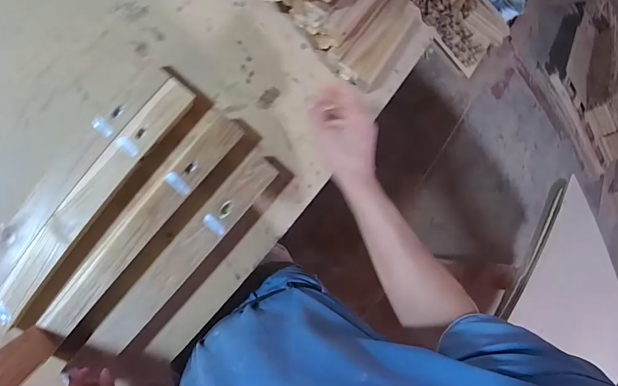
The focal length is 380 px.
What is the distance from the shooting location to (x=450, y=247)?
5.747ft

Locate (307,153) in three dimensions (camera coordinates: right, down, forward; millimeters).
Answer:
(-2, -63, 606)

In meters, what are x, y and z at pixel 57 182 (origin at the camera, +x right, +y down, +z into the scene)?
(-0.338, -0.011, 0.435)

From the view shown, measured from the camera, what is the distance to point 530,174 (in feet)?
6.572

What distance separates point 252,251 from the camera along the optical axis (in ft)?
1.843

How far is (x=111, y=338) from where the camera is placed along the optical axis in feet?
1.485

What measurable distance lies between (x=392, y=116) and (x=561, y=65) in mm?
1603

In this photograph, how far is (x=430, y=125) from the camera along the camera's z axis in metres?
1.795

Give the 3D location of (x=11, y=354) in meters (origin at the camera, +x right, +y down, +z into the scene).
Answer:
(-0.325, 0.193, 0.305)

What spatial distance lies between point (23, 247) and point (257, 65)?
45.7 cm

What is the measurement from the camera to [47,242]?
427 mm

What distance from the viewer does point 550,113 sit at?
7.234 ft

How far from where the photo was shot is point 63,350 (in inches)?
18.04

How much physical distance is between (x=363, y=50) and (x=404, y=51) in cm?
12.1

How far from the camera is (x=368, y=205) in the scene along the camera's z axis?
0.440 meters

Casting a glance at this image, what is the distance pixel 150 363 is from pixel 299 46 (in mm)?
569

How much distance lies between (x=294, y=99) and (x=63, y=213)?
0.396 m
